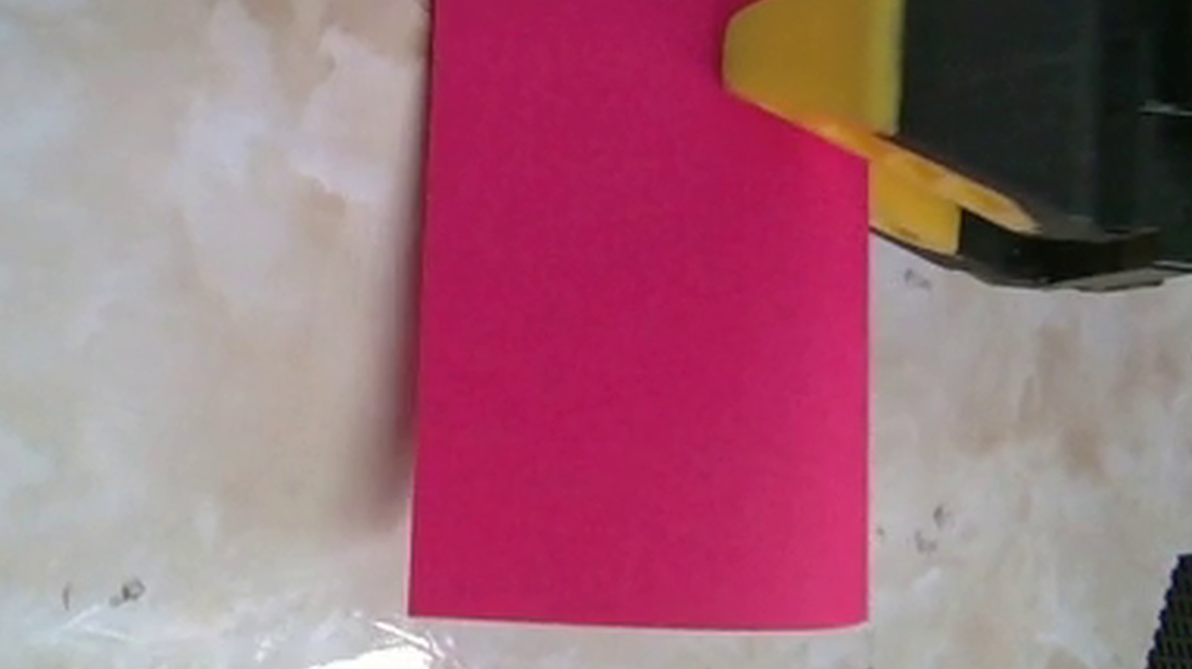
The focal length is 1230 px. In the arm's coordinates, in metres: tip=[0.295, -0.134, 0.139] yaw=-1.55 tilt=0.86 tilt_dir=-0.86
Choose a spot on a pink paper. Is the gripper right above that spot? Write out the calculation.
Pink paper: at (642, 303)
Going straight down, the gripper lands at: (6, 408)
Offset right in the picture ≈ 0.106 m
Offset up in the picture ≈ 0.014 m
Picture right, in the arm's axes = (cos(yaw), sin(yaw)) = (cos(-1.55), sin(-1.55)) = (0.021, -1.000)
Picture up, in the arm's axes = (-sin(yaw), cos(yaw)) = (1.000, 0.021)
Move = offset right × picture right + offset up × picture up = 0.106 × (0.021, -1.000) + 0.014 × (1.000, 0.021) = (0.016, -0.106) m
Target = tip + move = (0.295, -0.134) + (0.016, -0.106) = (0.311, -0.240) m
Distance to move = √(0.016² + (-0.106)²) = 0.107 m
Lined up (within 0.02 m)? 0.107 ≥ 0.02, so no
